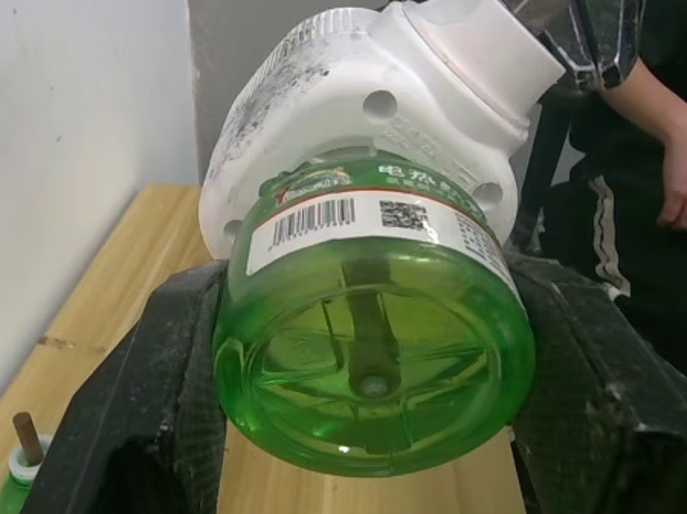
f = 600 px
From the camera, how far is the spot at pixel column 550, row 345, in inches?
Roughly 3.1 in.
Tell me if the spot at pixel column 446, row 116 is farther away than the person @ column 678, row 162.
Nope.
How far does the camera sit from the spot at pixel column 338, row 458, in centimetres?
Roughly 9.0 cm.
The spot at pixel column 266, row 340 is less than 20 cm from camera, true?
Yep.
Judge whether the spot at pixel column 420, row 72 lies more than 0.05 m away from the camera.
Yep.
